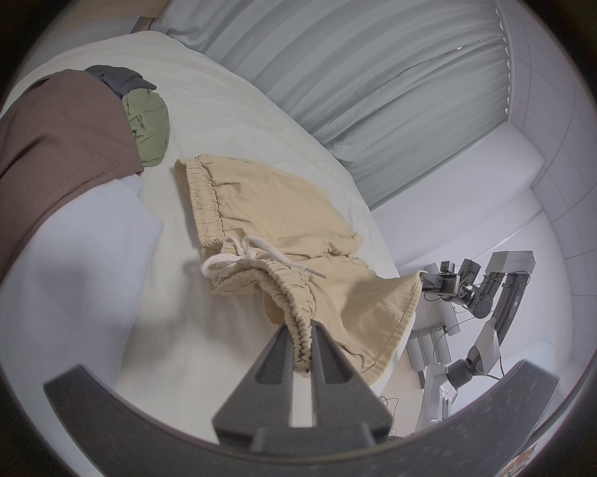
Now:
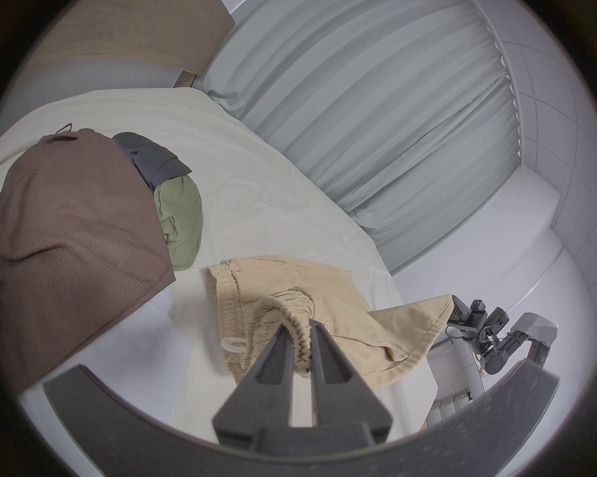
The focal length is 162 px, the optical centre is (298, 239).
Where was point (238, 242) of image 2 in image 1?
[207, 146]
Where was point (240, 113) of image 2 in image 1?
[203, 46]
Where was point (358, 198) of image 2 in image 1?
[334, 130]
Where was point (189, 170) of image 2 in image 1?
[154, 87]
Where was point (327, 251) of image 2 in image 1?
[302, 169]
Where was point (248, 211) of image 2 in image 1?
[216, 123]
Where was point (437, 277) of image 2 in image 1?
[413, 214]
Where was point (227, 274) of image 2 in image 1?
[196, 164]
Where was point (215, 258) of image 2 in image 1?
[184, 157]
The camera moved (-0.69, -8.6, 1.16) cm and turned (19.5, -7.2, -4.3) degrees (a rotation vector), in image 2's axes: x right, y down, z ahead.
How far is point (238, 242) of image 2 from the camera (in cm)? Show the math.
Same point in image 1: (207, 146)
Lens distortion: too large to triangulate
Estimated depth ≈ 28.0 cm
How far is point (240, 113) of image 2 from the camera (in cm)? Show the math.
Same point in image 1: (203, 46)
Lens distortion: too large to triangulate
Estimated depth ≈ 80.7 cm
